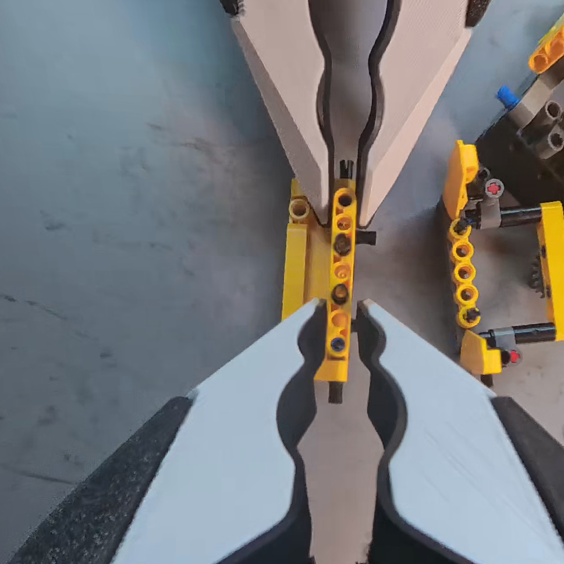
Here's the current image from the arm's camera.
1. From the camera's point of view, which is nearer: the surface at [58, 347] or the surface at [288, 361]?
the surface at [288, 361]
2. When you look at this picture and think about how far things are from the camera, which would you say is nearer, the surface at [464, 515] or the surface at [84, 184]?
the surface at [464, 515]
3. camera to the surface at [206, 560] distance pls
Use centimeters.
6 cm
4. Tell me the distance from the viewpoint to the surface at [227, 312]. Use centimeters.
17 cm
